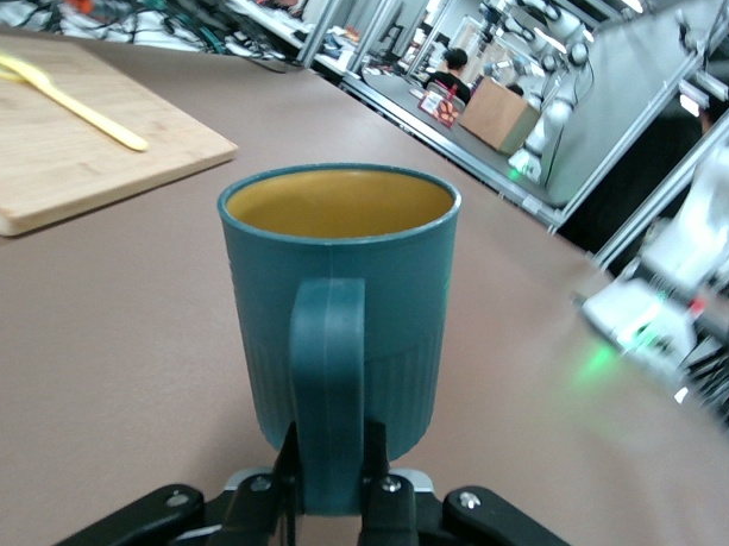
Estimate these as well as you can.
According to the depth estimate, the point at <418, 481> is one hundred thirty-five millimetres from the camera.
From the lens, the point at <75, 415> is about two hundred twenty-five millimetres away.
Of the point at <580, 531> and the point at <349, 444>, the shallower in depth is the point at <349, 444>.
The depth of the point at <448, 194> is one hundred fifty-seven millimetres.
